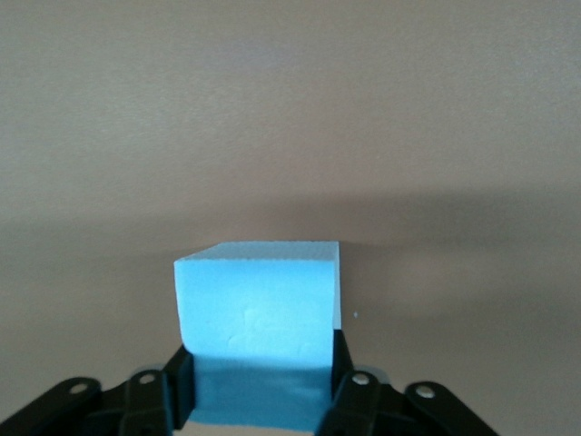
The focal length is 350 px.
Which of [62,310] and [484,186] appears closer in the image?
[484,186]

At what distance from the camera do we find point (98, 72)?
0.174 metres

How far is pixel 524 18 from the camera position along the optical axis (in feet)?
0.520

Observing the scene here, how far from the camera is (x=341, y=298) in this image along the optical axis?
185 mm

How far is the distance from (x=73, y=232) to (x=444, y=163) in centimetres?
19.6

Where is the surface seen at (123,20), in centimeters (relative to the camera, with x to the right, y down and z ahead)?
(-8.2, -9.7, 16.9)

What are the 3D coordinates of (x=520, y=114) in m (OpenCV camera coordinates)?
(0.108, -0.050, 0.165)

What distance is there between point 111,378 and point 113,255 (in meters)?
0.074

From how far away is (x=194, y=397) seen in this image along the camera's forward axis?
0.430 ft

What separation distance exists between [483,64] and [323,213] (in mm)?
102

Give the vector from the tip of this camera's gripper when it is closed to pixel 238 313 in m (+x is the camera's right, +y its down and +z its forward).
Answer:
(-0.009, -0.026, -0.038)

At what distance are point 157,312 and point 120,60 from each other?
132 millimetres

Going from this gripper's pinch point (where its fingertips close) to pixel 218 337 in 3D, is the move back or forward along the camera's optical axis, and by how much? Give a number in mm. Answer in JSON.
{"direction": "back", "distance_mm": 37}

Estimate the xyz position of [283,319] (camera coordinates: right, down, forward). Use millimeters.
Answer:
(-3, 35, 124)

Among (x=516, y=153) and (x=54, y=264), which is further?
(x=54, y=264)

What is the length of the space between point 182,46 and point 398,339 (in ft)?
0.607

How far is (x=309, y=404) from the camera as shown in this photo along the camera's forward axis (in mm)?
126

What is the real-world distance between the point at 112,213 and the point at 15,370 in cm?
11.5

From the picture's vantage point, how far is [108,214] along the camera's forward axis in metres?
0.185

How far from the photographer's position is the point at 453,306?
18.2 cm

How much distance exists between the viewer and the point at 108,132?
178 millimetres

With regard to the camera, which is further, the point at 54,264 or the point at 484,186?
the point at 54,264

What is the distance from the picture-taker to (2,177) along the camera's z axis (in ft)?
0.608

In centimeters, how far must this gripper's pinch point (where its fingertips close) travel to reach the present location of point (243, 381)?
3.7

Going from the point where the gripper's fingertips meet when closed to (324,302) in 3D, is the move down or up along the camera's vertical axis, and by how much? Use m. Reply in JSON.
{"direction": "up", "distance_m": 0.031}
